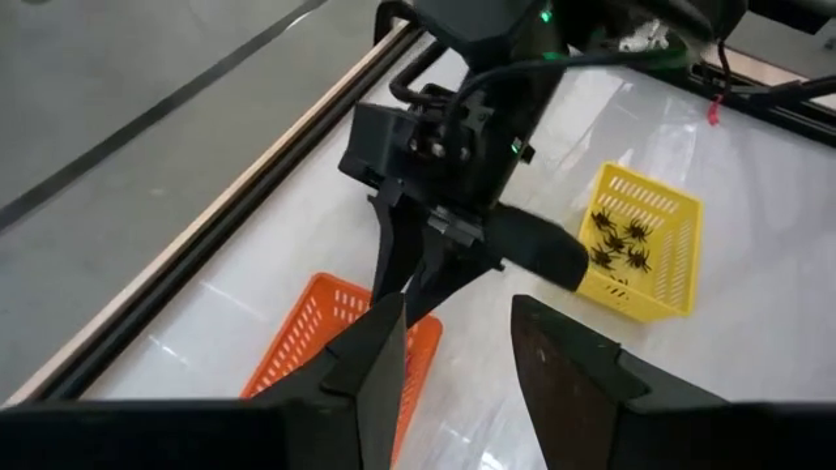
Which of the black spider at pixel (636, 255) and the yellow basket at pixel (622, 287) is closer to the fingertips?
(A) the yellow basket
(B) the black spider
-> A
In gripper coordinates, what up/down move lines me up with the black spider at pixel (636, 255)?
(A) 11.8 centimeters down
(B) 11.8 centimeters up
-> A
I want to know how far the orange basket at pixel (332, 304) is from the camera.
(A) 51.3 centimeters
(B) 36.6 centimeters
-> B
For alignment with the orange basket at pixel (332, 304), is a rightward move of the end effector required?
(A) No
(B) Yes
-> A
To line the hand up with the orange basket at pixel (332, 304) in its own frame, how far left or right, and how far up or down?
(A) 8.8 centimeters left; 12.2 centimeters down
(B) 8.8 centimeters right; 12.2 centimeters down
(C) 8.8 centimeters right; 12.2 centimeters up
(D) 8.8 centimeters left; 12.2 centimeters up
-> A
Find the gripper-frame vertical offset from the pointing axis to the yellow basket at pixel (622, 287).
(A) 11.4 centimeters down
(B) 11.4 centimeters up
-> A
